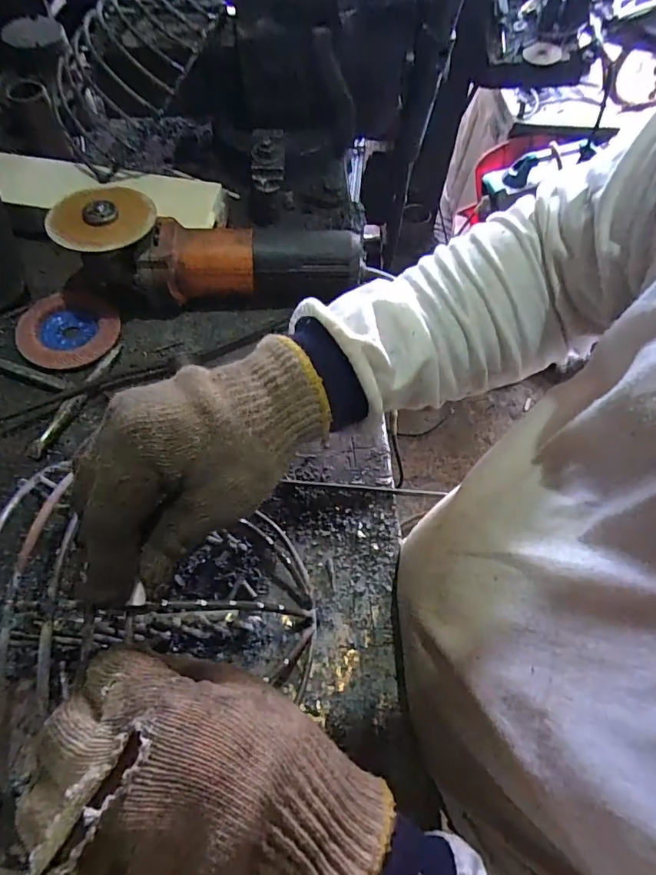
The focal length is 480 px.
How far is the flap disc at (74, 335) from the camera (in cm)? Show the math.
Edge pixels: (14, 330), (120, 330)
Physical size ≈ 10.5 cm
Apparent size = 120 - 14 = 106 px
Depth = focal length * physical size / apparent size = 480 * 10.5 / 106 = 47.5 cm
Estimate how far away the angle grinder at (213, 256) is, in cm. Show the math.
Edge pixels: (45, 222), (358, 284)
Physical size ≈ 31.2 cm
Apparent size = sqrt((358 - 45)^2 + (284 - 222)^2) = 319 px
Depth = focal length * physical size / apparent size = 480 * 31.2 / 319 = 46.9 cm
